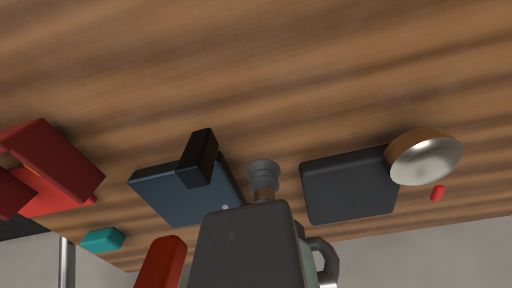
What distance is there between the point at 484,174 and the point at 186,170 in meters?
0.42

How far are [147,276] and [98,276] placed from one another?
5.781 ft

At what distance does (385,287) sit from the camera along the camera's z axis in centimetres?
85.0

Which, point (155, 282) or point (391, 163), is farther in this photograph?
point (391, 163)

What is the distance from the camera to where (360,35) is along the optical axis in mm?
171

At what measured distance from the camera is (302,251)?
0.08 meters

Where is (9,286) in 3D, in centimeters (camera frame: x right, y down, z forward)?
(-183.5, 106.1, 141.3)

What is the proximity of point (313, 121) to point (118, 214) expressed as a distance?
353 millimetres

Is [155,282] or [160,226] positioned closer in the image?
[155,282]

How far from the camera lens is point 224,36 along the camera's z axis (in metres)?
0.17

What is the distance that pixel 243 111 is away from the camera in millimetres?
214

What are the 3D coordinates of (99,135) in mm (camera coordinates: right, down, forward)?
(-189, -10, 229)

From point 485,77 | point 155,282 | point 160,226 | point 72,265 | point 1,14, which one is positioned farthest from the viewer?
point 72,265

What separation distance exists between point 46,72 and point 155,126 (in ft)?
0.35

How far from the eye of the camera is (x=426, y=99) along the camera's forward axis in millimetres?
210

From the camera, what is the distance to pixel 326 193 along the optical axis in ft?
0.85

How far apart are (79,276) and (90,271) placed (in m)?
0.08

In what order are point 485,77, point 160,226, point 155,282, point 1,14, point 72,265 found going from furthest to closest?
point 72,265, point 160,226, point 485,77, point 1,14, point 155,282

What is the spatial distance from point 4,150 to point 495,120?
51.6cm

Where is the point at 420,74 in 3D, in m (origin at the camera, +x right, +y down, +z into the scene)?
(0.168, -0.071, 0.194)

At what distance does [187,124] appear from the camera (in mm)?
223

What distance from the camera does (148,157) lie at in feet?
0.82

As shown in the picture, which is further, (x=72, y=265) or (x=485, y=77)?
(x=72, y=265)
